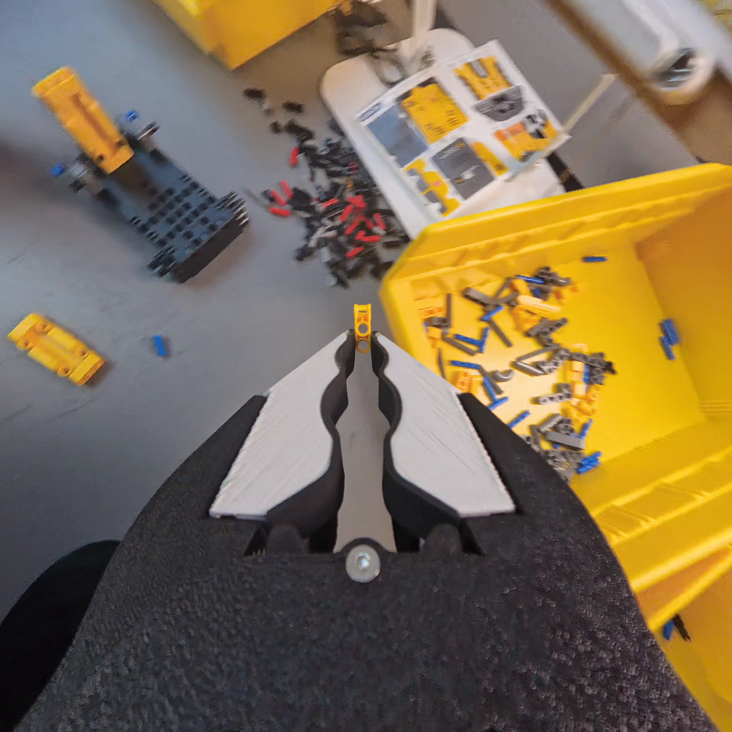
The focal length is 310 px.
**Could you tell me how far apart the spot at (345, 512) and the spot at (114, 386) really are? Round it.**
20 centimeters

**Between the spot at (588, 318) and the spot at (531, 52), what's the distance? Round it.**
30 centimeters

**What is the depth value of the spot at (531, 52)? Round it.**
33 centimeters

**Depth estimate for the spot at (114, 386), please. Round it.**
23 centimeters

